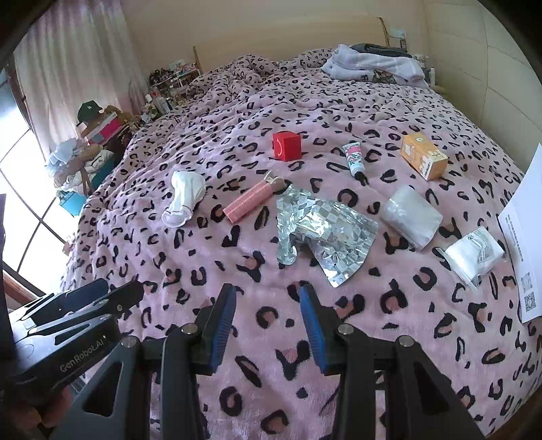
Q: whether the crinkly foil pouch at (322, 230) is farther from the viewer than the spot at pixel (127, 268)
A) No
B) Yes
A: A
Q: What distance is the spot at pixel (351, 84) from the camera at?
A) 34.0 cm
B) 16.9 cm
C) 68.5 cm
A: C
Q: The spot at pixel (181, 306) vs the spot at pixel (218, 313): is the first one nearer the camera?
A) Yes
B) No
A: B
Q: I want to know how far the spot at pixel (181, 348) is from the camera.
A) 4.3 cm
B) 6.3 cm
C) 9.3 cm
A: B
